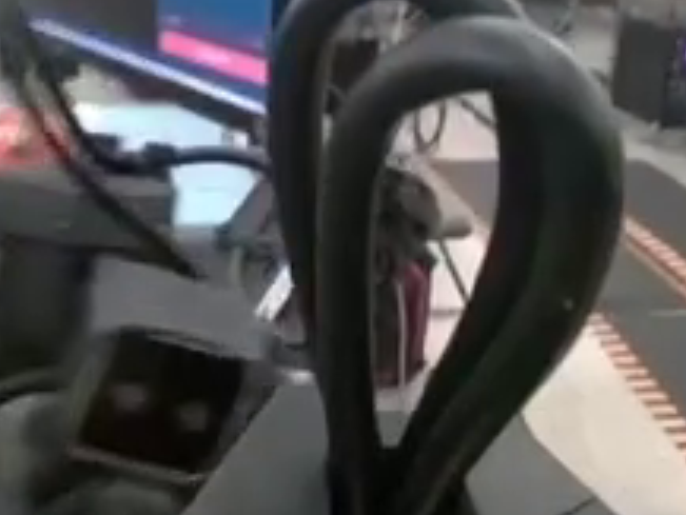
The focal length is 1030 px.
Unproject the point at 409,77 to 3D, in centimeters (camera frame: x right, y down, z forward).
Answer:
(0.4, -1.2, 6.8)

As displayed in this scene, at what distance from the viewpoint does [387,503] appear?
0.081 meters

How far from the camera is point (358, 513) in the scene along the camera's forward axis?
84mm

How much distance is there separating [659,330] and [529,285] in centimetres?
304.1

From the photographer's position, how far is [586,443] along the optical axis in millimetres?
2391

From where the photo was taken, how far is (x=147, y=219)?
328 millimetres

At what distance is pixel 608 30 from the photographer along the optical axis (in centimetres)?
501.9

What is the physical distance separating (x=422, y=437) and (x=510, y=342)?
1.1 centimetres

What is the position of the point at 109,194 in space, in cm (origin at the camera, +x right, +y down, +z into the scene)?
(-7.6, -2.1, 32.5)

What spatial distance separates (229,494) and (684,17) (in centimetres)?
508.1

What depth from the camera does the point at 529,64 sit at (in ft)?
0.217

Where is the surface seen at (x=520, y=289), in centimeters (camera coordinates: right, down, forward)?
(1.2, 0.2, 7.3)

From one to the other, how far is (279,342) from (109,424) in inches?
1.99

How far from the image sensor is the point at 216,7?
2.329ft

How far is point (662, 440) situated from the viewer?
7.975ft

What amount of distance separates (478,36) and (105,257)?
0.271 metres

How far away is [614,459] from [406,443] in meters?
2.377

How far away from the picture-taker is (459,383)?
0.077 m
